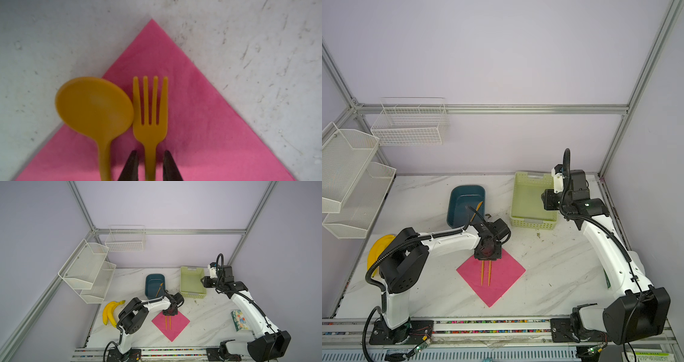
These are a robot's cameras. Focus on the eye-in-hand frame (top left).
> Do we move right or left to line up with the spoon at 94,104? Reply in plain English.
It's left for the spoon at 94,104.
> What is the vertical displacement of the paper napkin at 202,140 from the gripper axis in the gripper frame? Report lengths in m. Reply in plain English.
It's 0.012 meters up.
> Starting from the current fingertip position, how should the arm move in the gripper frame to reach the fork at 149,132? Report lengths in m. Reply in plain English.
Travel 0.001 meters to the left, 0.021 meters up and 0.003 meters forward.
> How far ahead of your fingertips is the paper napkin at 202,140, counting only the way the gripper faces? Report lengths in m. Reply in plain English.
I'd say 0.005 meters.
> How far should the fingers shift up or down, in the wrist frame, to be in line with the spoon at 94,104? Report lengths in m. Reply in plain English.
Offset is 0.046 meters up.
